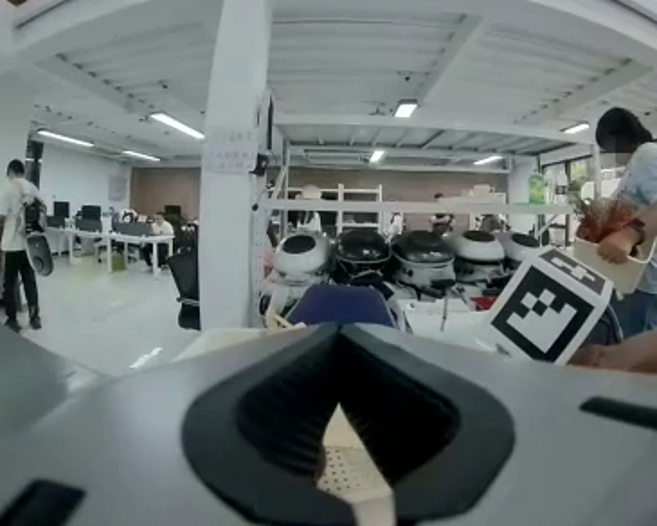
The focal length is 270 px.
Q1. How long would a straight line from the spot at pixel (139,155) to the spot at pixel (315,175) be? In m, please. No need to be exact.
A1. 3.17 meters

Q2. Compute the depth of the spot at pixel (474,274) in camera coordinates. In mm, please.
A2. 1320 millimeters

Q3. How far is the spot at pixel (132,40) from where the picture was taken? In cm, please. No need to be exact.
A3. 159 centimeters

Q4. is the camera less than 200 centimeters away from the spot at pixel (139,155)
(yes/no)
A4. no

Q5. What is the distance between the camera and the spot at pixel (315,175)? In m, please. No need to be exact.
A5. 4.17 meters

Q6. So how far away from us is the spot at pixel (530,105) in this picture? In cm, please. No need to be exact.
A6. 277 centimeters

